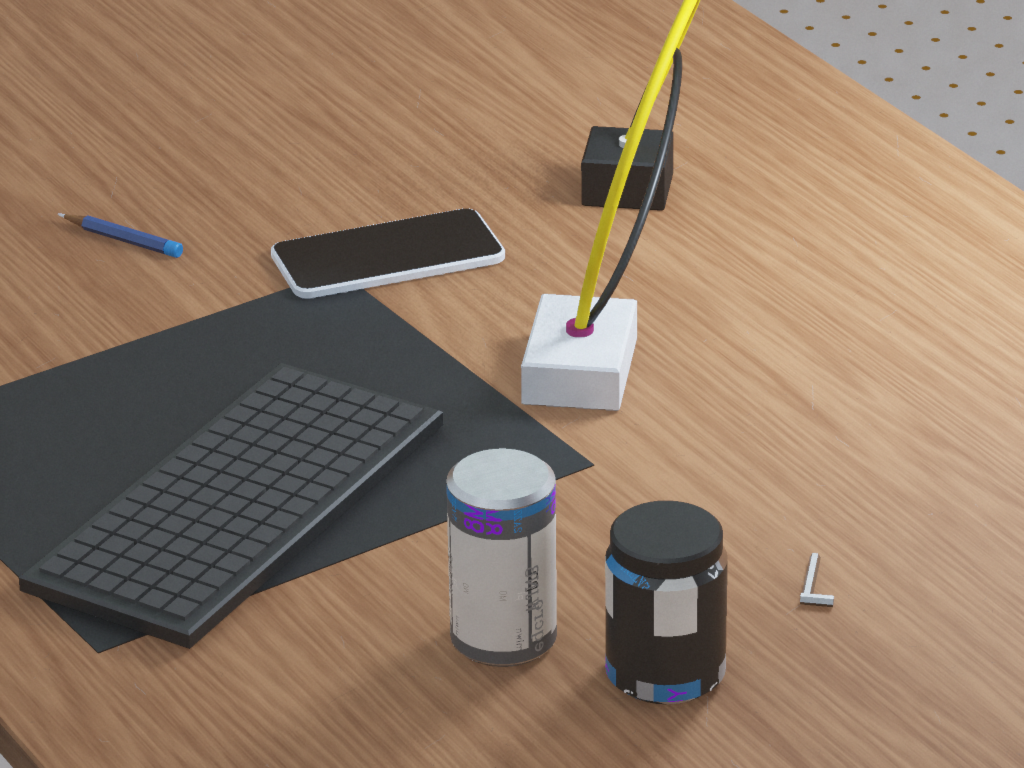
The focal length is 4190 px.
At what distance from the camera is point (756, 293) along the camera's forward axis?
2.963 metres

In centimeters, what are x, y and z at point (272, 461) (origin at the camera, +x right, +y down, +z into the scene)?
(-15.7, 5.1, 274.7)

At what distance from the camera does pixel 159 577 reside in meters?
2.633

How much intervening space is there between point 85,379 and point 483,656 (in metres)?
0.443

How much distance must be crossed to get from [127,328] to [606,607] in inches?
21.44

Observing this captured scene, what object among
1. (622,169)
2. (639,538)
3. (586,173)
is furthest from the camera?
(586,173)

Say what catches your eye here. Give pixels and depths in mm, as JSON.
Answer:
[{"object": "jar", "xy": [666, 602], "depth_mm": 2494}, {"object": "can", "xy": [502, 557], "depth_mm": 2529}]

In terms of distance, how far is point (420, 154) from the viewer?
10.327 feet

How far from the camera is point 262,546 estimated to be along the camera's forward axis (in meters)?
2.661

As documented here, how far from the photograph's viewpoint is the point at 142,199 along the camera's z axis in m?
3.093

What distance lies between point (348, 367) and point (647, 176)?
30.6 centimetres

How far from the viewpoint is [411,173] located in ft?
10.243

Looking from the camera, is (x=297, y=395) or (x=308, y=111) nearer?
(x=297, y=395)

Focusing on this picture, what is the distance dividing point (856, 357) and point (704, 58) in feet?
1.526

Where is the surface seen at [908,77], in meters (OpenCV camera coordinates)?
(0.496, -0.383, 5.242)

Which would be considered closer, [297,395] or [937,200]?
[297,395]

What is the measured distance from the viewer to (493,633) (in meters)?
2.559

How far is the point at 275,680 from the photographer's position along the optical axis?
256.7cm
